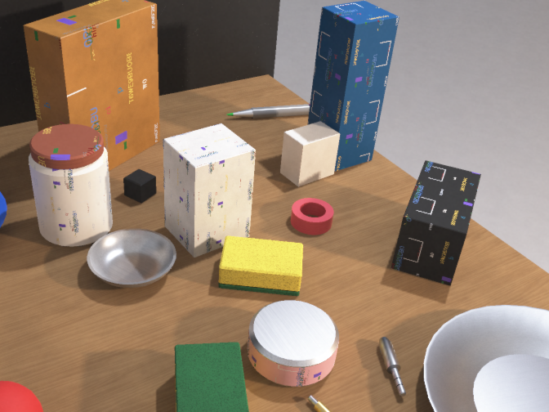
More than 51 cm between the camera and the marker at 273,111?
Yes.

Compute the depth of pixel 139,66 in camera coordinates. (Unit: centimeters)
It's roughly 84.8 cm from the lens.

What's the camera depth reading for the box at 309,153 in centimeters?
It's roughly 85.6 cm from the lens.

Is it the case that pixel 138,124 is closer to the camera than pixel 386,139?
Yes.

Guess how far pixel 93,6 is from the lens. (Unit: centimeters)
Looks like 80.8 cm.

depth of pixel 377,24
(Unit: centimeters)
Approximately 81.6 cm.

